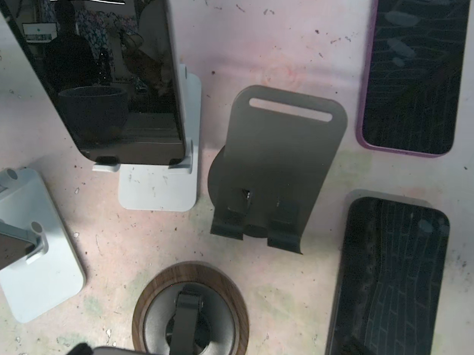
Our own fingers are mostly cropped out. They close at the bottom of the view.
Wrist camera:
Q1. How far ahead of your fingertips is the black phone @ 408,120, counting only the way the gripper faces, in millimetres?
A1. approx. 148 mm

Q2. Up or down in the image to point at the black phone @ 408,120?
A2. up

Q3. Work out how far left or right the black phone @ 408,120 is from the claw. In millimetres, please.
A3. 157 mm right

